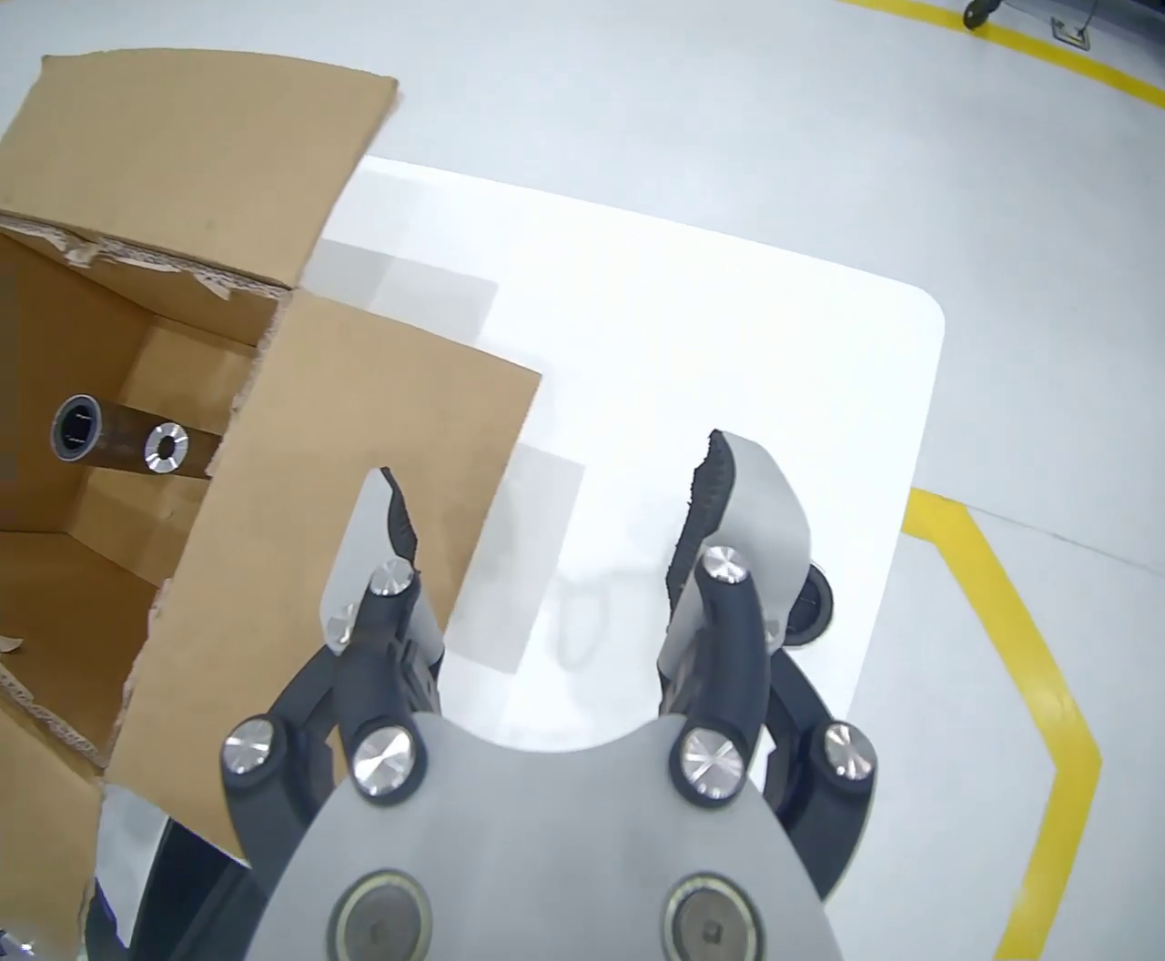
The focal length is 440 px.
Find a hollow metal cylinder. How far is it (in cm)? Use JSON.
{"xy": [95, 431], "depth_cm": 29.0}
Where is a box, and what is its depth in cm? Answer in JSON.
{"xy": [167, 188], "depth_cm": 20.8}
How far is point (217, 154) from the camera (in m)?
0.208
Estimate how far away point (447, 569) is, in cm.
16.6
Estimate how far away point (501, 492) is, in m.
0.332
